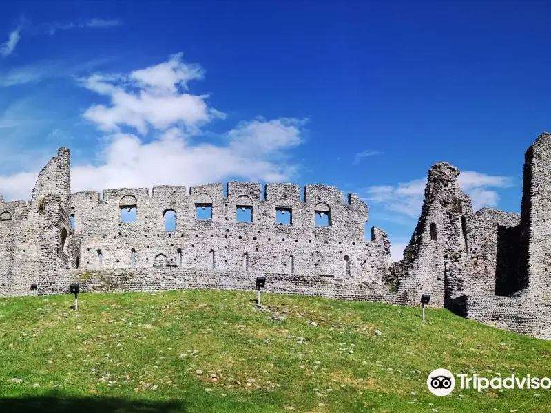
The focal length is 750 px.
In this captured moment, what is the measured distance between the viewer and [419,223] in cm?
4854

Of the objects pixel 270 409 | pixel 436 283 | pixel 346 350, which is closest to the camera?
pixel 270 409

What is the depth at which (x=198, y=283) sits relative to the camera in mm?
41824

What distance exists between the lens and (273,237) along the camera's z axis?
62.9 metres

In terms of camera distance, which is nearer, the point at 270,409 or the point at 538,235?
the point at 270,409

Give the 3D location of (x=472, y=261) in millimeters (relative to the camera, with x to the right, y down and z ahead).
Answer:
(13150, 3663, 50311)

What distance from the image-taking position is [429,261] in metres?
46.8

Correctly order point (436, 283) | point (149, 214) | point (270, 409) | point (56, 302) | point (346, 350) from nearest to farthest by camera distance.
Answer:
point (270, 409)
point (346, 350)
point (56, 302)
point (436, 283)
point (149, 214)

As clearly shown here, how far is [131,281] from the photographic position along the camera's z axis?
41120mm

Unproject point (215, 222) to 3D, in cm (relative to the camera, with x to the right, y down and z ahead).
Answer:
(-500, 134, 6235)

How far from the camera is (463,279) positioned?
46648 millimetres

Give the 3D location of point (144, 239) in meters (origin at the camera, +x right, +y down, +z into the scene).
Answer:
(-10.83, 2.76, 61.98)

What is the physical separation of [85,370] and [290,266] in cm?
3672

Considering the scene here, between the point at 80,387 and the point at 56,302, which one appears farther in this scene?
the point at 56,302

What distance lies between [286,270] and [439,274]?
18.3 meters

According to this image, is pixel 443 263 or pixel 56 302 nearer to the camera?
pixel 56 302

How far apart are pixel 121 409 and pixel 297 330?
40.9 feet

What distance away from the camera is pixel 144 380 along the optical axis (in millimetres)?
25839

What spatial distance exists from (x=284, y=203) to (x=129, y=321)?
31.5m

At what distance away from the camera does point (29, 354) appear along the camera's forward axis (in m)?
28.6

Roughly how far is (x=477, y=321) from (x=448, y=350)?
10524mm

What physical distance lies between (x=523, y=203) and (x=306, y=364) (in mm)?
27983

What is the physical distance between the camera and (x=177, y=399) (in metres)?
23.8
